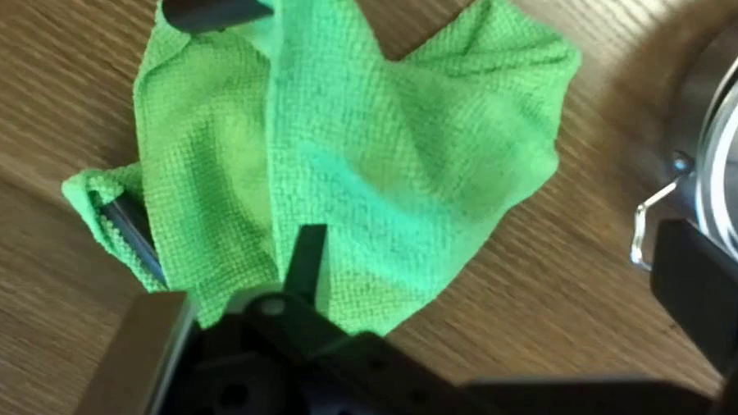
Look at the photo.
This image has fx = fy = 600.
Question: Need the closer of the surface at (117, 22) and the surface at (488, 266) to the camera.
a. the surface at (117, 22)
b. the surface at (488, 266)
Answer: a

Question: what depth is the surface at (704, 51) at
a. 42.1 cm
b. 198.5 cm
c. 91.4 cm
d. 19.4 cm
Answer: d

Question: What is the distance between the camera and the surface at (522, 349)?
a. 73.3 cm
b. 23.4 cm
c. 41.4 cm
d. 129.8 cm
Answer: b

Question: The surface at (694, 161) is how far from the camera?
a. 18.3 cm
b. 28.7 cm
Answer: a

Question: how far away is the surface at (123, 364) from the camera in this shot
a. 17.2 cm
b. 10.0 cm
Answer: b

Question: distance camera the surface at (209, 134)
a. 18.7 cm
b. 8.9 cm
Answer: a

